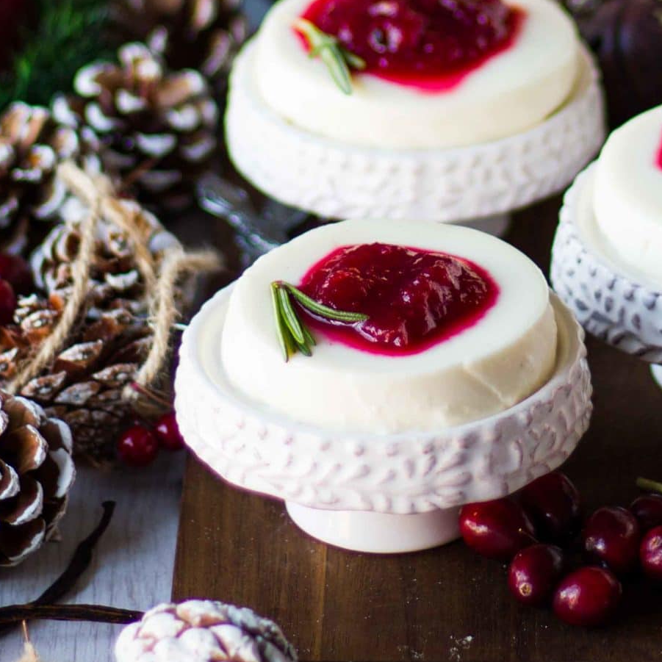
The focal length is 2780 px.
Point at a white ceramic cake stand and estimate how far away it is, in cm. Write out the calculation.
Pixel: (371, 462)
Edge pixels: (184, 438), (566, 456)
Size in the image = √((566 - 184)² + (456 - 438)²) = 382 px
Actual size ≈ 9.1 cm
Depth = focal length · actual size / size in the image = 2780 · 9.1 / 382 = 66.2 cm
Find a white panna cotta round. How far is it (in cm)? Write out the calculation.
Pixel: (397, 377)
Edge pixels: (222, 347), (556, 334)
Size in the image = √((556 - 222)² + (347 - 334)²) = 334 px
Actual size ≈ 8.0 cm
Depth = focal length · actual size / size in the image = 2780 · 8.0 / 334 = 66.6 cm
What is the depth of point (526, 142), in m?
0.766
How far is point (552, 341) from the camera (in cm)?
67.9
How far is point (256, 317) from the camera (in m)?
0.671
